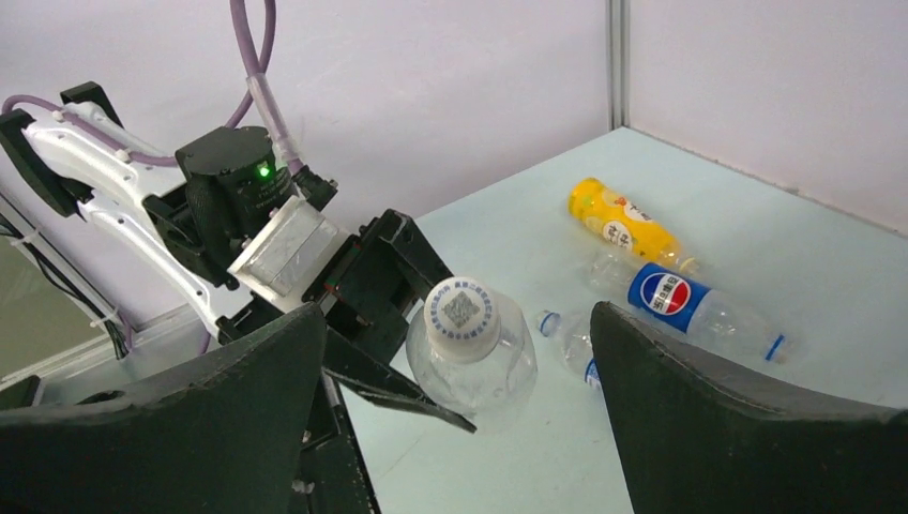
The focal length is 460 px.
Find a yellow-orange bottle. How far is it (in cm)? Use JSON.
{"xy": [609, 214], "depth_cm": 64.1}
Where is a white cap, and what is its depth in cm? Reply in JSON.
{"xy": [462, 315], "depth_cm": 17.5}
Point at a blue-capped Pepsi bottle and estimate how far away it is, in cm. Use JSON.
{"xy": [720, 323], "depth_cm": 49.5}
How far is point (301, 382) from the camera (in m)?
0.13
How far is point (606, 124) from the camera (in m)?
0.99
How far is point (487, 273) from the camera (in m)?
0.69
